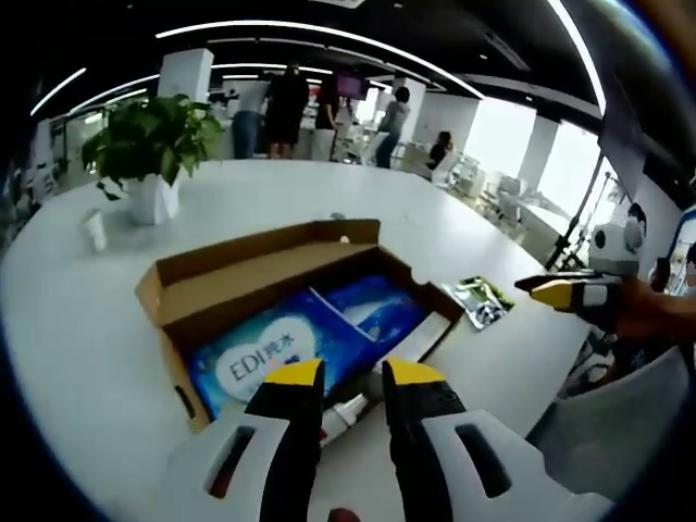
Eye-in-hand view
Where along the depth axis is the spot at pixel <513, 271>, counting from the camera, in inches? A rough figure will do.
22 inches
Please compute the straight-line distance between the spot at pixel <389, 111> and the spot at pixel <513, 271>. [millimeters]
3009 millimeters
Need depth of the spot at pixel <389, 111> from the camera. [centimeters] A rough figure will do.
271 centimeters
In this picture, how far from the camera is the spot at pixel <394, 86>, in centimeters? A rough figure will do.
495 centimeters
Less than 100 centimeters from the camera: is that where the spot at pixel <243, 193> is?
yes
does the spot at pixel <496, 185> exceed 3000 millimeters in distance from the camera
yes
